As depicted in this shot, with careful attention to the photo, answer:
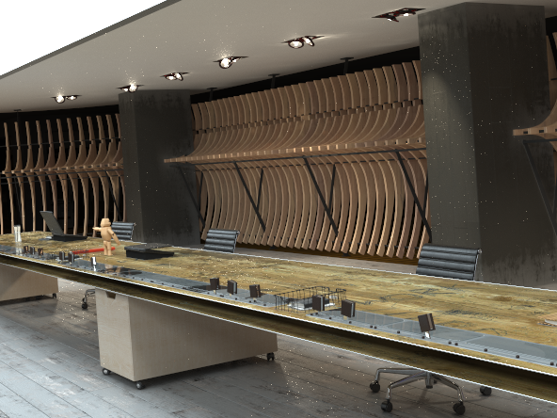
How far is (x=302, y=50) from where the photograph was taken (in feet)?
34.7

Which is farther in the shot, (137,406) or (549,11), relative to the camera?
(549,11)

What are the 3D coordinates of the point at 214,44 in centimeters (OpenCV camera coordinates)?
(-72, -187, 942)

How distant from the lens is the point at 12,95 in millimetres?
13459

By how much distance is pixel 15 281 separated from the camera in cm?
926

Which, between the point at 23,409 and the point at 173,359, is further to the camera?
the point at 173,359

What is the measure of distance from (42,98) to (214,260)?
953 cm

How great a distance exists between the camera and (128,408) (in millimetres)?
5026

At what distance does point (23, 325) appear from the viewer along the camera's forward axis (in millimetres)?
7943

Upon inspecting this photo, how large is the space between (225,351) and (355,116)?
622 centimetres

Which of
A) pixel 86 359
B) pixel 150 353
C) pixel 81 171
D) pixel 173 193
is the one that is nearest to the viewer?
pixel 150 353

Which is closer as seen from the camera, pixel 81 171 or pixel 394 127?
pixel 394 127

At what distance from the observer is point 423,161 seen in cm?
1038

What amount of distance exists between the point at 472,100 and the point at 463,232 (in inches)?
49.9

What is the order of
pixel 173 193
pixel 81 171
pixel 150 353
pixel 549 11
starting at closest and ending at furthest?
1. pixel 150 353
2. pixel 549 11
3. pixel 173 193
4. pixel 81 171

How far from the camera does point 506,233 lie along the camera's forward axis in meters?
8.27

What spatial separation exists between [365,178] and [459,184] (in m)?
3.17

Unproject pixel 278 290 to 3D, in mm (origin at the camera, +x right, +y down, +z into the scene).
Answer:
(-5, 425, 4401)

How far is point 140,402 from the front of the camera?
5.13 meters

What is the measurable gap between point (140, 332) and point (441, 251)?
1.98 metres

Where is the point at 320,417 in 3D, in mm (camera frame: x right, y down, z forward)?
(226, 1146, 4672)

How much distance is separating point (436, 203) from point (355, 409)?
4.06 m

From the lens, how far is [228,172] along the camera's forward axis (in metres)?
14.1
